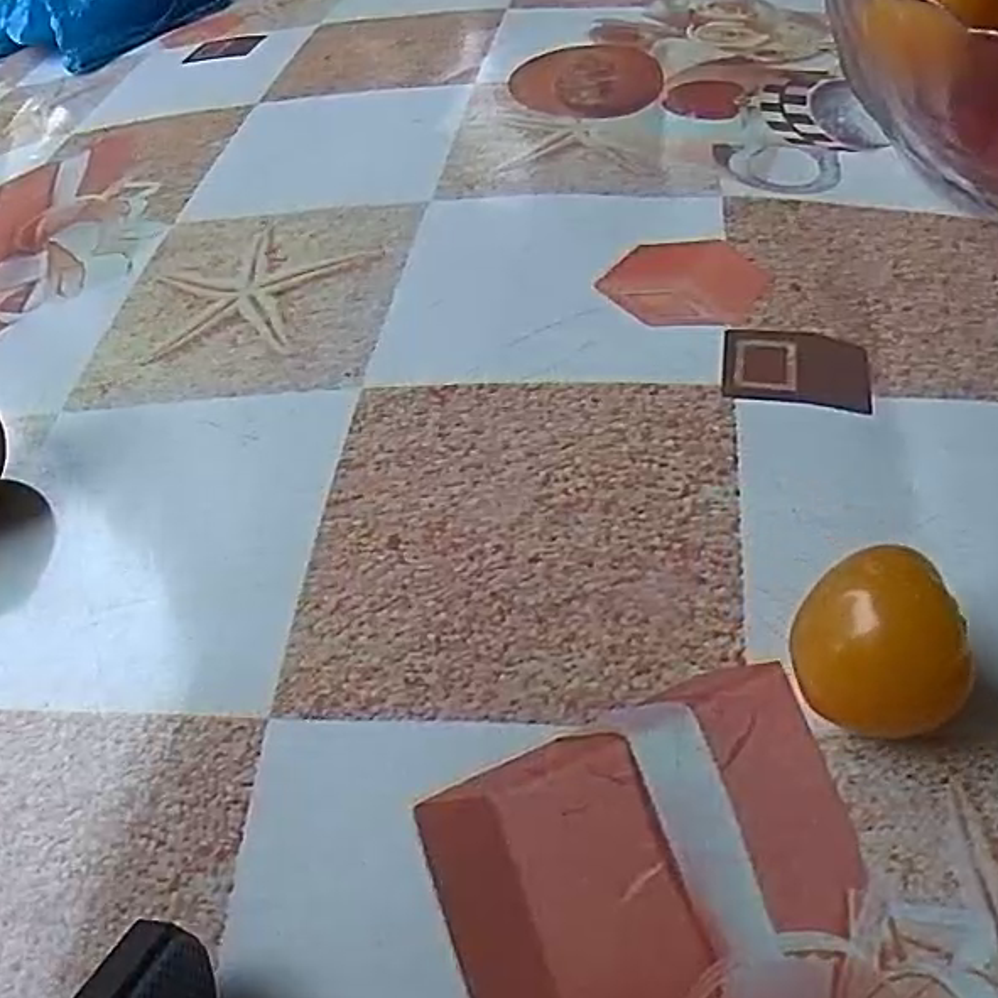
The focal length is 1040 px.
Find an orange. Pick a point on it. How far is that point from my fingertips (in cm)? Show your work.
Where the fingertips would meet: at (655, 928), depth ≈ 12.9 cm
Orange: at (884, 656), depth ≈ 11.8 cm
Ahead = object depth - fingertip depth = 11.8 - 12.9 = -1.1 cm
Right of the fingertips ≈ 2.6 cm
Down from the fingertips ≈ -3.5 cm
Total distance = sqrt(ahead^2 + right^2 + down^2) = sqrt((-1.1)^2 + 2.6^2 + (-3.5)^2) = 4.5 cm
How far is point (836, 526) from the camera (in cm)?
15.3
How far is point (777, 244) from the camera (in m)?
0.199
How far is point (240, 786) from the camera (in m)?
0.127
